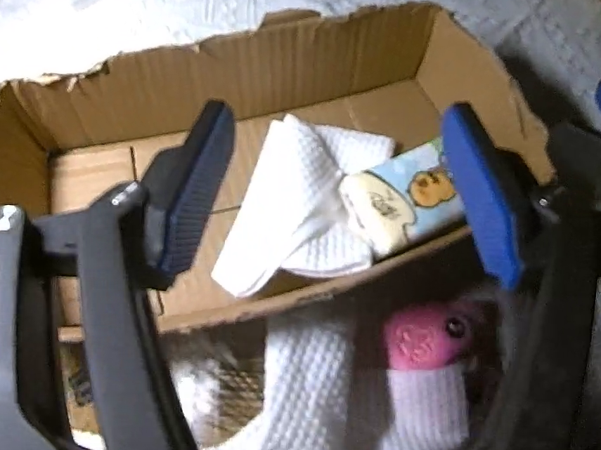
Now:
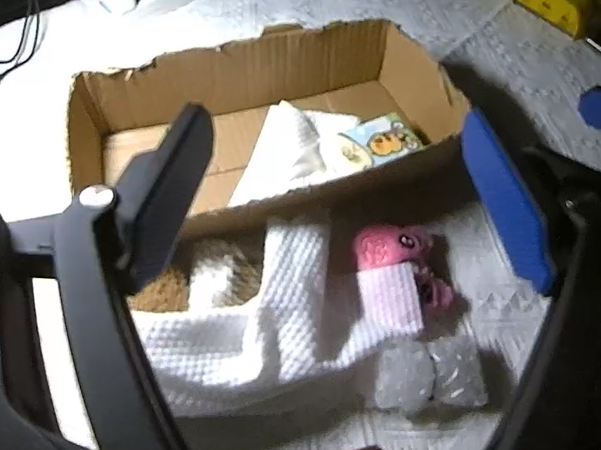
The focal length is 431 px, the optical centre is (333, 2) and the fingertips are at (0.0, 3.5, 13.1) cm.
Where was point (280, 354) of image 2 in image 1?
out of view
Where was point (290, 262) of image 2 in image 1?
[301, 388]
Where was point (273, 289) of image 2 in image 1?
[278, 433]
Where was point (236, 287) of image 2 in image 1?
[227, 407]
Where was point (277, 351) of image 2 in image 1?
out of view
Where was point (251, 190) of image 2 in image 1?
[245, 253]
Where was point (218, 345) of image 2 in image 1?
out of view
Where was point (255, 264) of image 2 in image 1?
[252, 374]
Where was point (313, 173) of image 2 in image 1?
[330, 229]
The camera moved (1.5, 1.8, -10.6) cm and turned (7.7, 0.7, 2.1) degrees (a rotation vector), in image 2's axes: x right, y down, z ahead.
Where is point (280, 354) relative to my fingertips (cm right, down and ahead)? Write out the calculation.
Same point in image 1: out of view, so can't triangulate
Depth by eye ≈ 15.4 cm
Right of the camera ≈ -2.5 cm
Down from the camera ≈ 16.9 cm
Offset = (right, down, depth) − fingertips = (-2.5, 16.9, 15.4) − (0.0, 3.5, 13.1) = (-2.5, 13.4, 2.3) cm
Would the fingertips close on that exact spot? no
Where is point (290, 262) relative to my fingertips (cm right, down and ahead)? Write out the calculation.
Same point in image 1: (301, 388)
Lens distortion: too large to triangulate
Depth by eye ≈ 19.6 cm
Right of the camera ≈ -2.3 cm
Down from the camera ≈ 13.7 cm
Offset = (right, down, depth) − fingertips = (-2.3, 13.7, 19.6) − (0.0, 3.5, 13.1) = (-2.3, 10.2, 6.5) cm
Would the fingertips close on that exact spot? no
